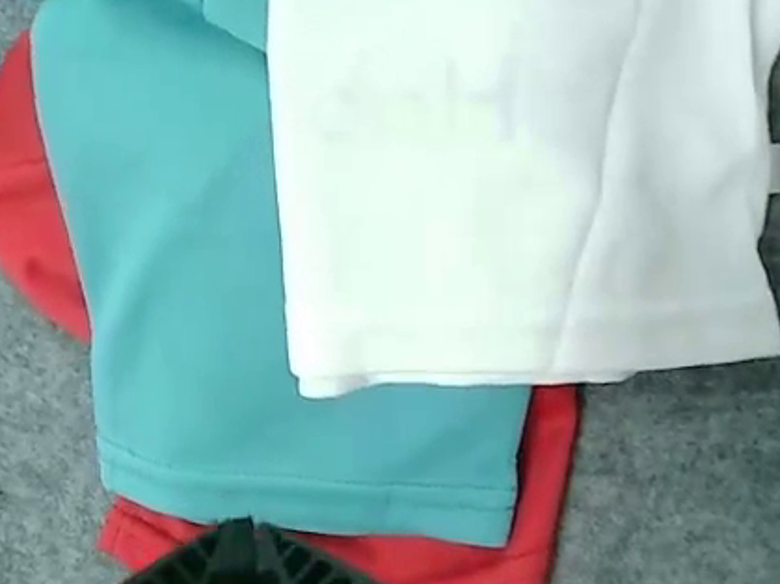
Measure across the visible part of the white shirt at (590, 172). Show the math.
True size ~ 13.4 cm
Edges: (276, 172), (769, 172)
Size in pixels = 769 - 276 = 493 px
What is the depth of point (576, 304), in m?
0.219
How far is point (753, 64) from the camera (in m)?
0.218
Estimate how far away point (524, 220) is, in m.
0.210
